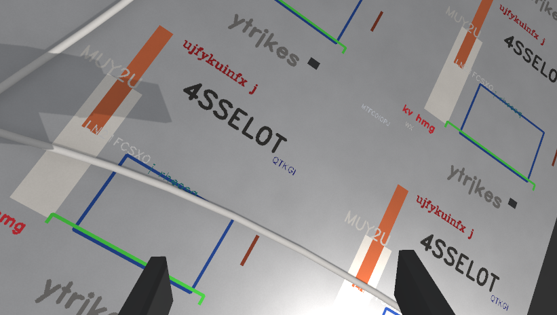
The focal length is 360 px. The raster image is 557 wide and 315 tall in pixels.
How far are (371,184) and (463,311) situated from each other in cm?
12.1

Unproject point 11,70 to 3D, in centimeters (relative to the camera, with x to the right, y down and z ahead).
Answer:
(-15.8, -5.2, 21.7)

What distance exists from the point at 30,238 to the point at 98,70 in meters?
0.107

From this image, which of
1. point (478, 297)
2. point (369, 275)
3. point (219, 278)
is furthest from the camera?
point (478, 297)

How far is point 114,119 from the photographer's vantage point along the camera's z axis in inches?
9.00

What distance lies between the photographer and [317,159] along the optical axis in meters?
0.263

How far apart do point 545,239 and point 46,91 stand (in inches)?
15.54

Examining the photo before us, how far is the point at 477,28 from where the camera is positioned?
1.066 feet

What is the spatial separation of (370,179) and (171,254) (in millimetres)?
149

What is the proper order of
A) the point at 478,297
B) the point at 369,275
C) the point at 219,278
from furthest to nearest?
the point at 478,297, the point at 369,275, the point at 219,278

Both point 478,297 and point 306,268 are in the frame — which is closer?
point 306,268

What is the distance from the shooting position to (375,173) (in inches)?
10.79

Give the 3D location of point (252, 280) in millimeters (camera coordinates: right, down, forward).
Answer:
(-17, 80, 237)

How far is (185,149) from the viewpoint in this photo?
23.8cm

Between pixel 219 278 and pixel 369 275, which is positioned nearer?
pixel 219 278

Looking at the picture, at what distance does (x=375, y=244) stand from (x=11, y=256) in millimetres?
228

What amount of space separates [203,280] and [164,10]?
181mm

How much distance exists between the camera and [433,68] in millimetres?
304

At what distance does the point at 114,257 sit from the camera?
0.712ft

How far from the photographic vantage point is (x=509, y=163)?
0.312m

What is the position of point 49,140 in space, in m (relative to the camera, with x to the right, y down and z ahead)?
(-0.136, -0.010, 0.217)

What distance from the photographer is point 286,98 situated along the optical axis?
263 millimetres
